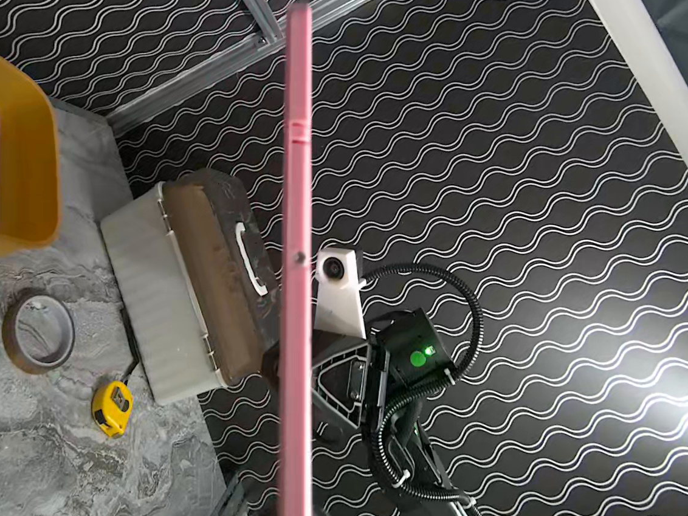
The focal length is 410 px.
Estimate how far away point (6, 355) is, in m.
0.440
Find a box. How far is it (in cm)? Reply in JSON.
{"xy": [29, 168], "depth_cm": 52.4}
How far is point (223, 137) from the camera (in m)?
0.827
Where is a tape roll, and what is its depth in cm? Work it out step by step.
Position in the image: (38, 335)
Endpoints: (6, 312), (70, 355)
Size in the image = sqrt((70 - 6)^2 + (355 - 312)^2) = 77 px
Actual size ≈ 8.8 cm
Distance from the camera = focal length * actual size / size in the image = 410 * 8.8 / 77 = 46.9 cm
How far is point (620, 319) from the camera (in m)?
0.652
